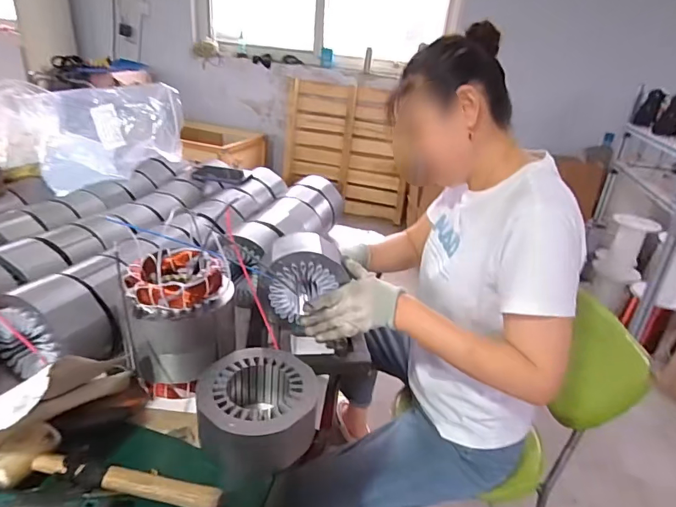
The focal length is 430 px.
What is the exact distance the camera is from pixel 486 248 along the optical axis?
2.325 feet

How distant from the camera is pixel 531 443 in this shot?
3.357ft

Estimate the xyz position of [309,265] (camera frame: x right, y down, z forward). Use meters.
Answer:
(-0.046, 0.020, 0.690)

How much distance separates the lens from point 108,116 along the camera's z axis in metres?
1.034

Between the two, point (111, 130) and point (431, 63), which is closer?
point (431, 63)

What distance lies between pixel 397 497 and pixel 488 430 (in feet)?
0.739

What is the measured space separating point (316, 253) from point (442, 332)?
0.231 m

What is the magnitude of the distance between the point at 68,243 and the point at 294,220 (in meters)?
0.426

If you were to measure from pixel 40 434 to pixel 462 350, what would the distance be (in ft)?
1.821

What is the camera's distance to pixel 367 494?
2.780ft

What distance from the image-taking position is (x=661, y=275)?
222.4cm

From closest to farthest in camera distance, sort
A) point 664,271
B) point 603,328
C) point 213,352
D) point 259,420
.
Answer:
point 259,420, point 213,352, point 603,328, point 664,271

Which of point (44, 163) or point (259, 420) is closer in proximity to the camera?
point (259, 420)

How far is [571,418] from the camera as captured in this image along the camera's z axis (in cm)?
97.9

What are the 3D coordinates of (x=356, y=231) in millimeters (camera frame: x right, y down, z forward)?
(54, -62, 1223)

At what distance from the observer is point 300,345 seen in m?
0.750

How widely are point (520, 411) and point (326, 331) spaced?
414 mm

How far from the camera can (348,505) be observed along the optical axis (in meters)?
0.847

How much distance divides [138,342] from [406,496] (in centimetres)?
59.9

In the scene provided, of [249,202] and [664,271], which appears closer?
[249,202]

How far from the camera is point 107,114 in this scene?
1.032 meters

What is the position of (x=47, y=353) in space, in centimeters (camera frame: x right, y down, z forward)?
(-39.6, 13.6, 58.5)

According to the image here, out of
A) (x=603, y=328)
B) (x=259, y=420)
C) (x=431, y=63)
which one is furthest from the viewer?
(x=603, y=328)
